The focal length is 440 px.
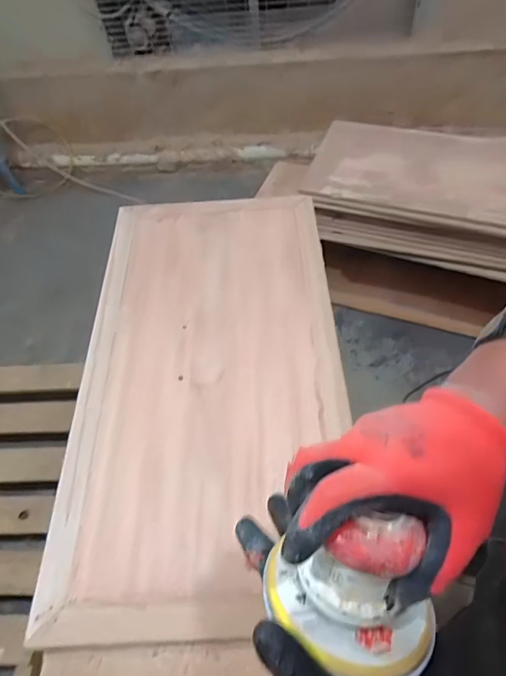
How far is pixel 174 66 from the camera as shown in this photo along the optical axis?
2.067 metres

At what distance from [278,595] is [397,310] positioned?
144.8cm

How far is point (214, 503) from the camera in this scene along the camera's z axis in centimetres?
58.4

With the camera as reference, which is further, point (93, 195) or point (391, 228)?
point (93, 195)

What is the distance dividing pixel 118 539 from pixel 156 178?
6.851ft

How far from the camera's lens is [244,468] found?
608 millimetres

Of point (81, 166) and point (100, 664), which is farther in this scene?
point (81, 166)

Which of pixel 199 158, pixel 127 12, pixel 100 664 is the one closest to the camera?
pixel 100 664

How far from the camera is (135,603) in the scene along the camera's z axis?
1.641 ft

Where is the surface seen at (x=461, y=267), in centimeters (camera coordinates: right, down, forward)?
(61.1, -20.7, 127.9)

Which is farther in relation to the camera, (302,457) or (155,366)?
(155,366)

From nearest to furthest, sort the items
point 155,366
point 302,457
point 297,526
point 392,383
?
point 297,526, point 302,457, point 155,366, point 392,383

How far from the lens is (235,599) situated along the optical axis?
503 millimetres

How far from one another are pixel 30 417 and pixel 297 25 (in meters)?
1.846

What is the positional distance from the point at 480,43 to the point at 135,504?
7.713 ft

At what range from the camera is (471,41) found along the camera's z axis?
6.446ft

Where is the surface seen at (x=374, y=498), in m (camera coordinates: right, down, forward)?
(0.070, 0.093, 0.254)

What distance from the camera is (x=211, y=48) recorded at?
194.3 centimetres

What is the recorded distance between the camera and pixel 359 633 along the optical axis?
275mm

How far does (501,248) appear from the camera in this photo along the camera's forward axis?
1.185 meters

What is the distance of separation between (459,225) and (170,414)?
0.940 metres

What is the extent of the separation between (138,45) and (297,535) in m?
2.312

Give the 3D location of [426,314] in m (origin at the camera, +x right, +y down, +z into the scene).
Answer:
(0.635, -0.087, 1.598)
